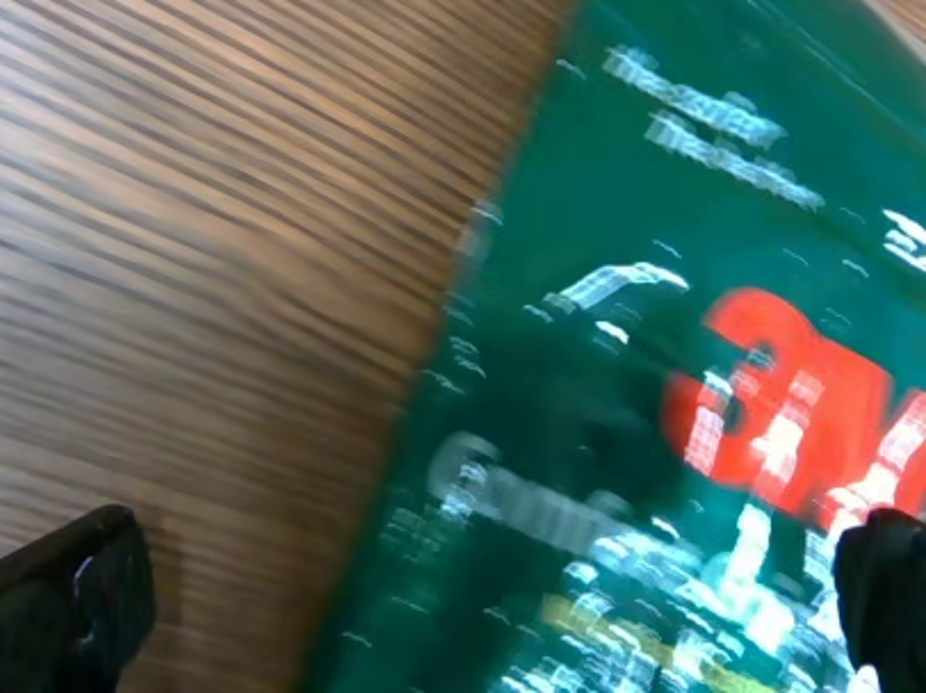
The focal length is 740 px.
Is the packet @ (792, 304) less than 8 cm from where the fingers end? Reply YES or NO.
YES
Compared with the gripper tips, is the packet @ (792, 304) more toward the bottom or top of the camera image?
top
